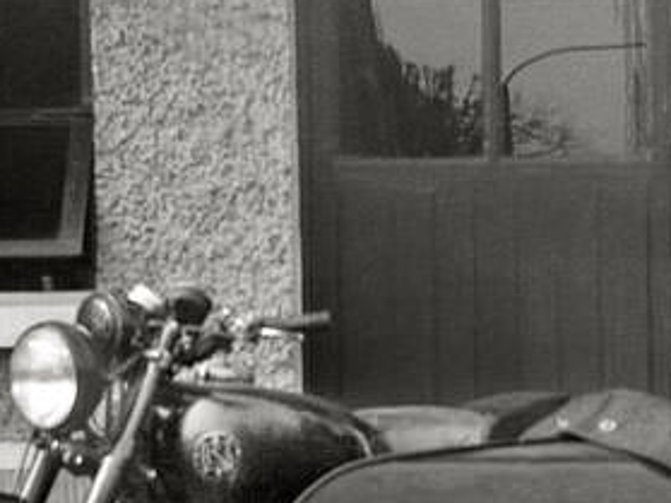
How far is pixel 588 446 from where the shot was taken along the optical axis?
3.63m

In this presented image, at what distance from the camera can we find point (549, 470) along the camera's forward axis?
3.55 metres

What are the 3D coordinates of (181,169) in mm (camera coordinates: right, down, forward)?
(-515, -275, 6097)

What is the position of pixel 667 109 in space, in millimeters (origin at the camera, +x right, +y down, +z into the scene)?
(1146, -492, 6078)

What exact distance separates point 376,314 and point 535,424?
2.34 m

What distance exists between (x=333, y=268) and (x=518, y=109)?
846mm

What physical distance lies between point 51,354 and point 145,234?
263 centimetres

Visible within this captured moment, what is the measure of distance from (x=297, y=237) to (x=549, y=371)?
98 centimetres

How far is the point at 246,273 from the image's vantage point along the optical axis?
6.04 m

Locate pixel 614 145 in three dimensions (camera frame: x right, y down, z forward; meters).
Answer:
(0.97, -0.37, 6.13)

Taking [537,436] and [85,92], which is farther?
[85,92]

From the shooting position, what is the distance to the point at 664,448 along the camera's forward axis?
11.9ft

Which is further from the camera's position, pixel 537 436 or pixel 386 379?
pixel 386 379

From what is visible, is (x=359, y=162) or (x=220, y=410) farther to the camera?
(x=359, y=162)

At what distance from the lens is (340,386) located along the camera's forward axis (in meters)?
6.09

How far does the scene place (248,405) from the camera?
3.59 metres

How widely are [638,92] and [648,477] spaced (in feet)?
9.07

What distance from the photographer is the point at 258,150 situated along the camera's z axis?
6.06 metres

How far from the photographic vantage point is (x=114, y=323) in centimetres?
357

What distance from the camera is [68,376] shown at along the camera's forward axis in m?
3.48

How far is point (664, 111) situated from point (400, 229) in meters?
1.00
